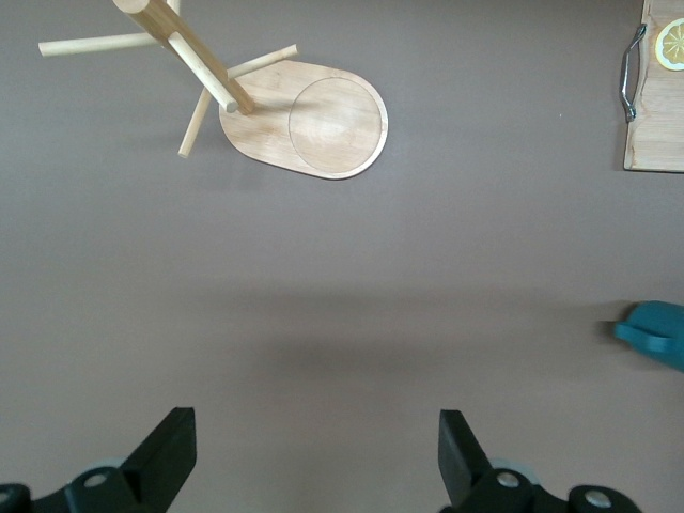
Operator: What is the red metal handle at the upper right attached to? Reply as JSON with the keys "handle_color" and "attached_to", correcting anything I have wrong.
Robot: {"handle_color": "silver, not red", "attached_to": "a light wooden board or tray"}
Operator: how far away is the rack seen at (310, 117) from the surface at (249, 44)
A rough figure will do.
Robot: 12 cm or so.
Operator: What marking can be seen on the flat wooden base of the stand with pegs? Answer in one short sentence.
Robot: It has a circular outline on its surface.
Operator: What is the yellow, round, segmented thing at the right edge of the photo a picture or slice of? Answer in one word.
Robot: Lemon
